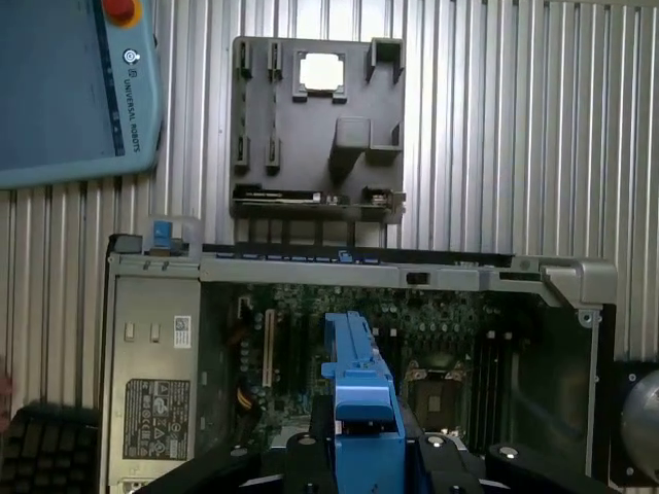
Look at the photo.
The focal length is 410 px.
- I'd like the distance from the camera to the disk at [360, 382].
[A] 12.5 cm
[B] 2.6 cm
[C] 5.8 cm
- A
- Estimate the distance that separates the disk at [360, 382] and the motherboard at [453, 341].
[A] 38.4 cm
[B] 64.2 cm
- A
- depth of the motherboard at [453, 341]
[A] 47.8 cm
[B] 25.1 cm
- A
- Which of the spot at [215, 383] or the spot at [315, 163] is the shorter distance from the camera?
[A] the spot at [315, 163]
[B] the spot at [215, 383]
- B
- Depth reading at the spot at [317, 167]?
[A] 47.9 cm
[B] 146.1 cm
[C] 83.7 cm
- A
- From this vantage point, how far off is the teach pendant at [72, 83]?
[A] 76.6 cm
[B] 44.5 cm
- B
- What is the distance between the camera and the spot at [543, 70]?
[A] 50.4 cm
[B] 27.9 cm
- A
